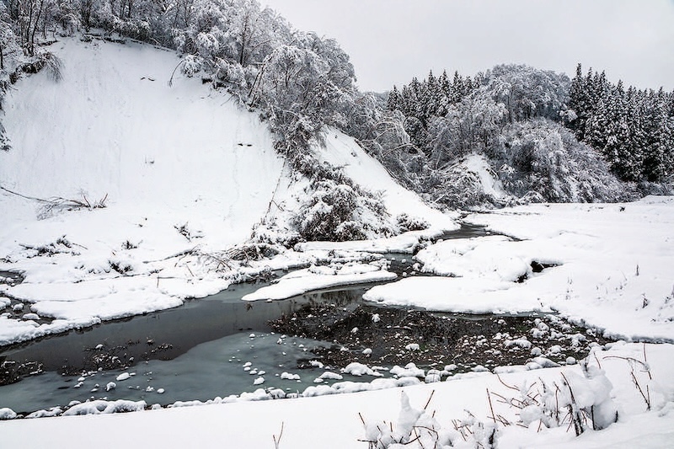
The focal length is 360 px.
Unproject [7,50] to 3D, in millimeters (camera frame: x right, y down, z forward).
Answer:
(-16854, -8868, 18438)

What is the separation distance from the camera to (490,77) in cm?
4131

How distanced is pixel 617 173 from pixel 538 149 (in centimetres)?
1507

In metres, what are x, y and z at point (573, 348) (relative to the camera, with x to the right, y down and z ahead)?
(4.21, 2.20, 6.42)

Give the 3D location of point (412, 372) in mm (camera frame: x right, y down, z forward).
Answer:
(1197, 2353, 5727)

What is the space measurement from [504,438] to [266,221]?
1514 cm

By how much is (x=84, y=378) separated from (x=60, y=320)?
2.97 meters

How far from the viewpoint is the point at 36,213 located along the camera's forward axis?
14.7 metres

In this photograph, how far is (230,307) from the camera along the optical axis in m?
9.48

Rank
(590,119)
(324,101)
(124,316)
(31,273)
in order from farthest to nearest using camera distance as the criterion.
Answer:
(590,119), (324,101), (31,273), (124,316)

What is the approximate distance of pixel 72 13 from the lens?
21031 millimetres

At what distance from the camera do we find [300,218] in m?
16.9

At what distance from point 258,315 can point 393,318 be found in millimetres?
3322

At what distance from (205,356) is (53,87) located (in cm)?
2008

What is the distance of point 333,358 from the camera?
6.59 metres

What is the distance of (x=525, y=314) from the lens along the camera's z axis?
827 cm

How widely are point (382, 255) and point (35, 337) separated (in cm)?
1077

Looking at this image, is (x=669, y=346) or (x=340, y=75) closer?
(x=669, y=346)

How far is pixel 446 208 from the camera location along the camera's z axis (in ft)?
93.2

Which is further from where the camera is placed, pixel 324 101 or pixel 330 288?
pixel 324 101

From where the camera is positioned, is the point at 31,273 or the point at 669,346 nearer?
the point at 669,346

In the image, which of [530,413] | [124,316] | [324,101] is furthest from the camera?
[324,101]

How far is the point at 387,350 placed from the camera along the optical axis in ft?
22.3
